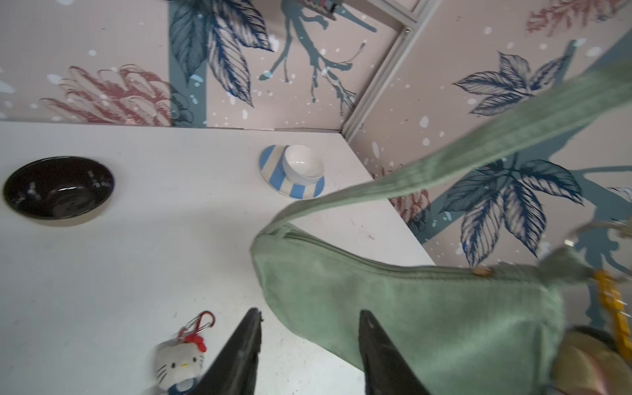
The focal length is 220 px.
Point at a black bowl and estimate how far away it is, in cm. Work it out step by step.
Location: (56, 188)
Edges: (55, 157), (62, 218)
Apparent span = sqrt((62 - 55)^2 + (218 - 157)^2) = 61 px
Real span: about 9.2 cm
Depth = focal length * real span / apparent span = 220 * 9.2 / 61 = 33.2 cm
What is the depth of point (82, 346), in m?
0.28
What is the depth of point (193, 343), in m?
0.32
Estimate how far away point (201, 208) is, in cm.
46.7
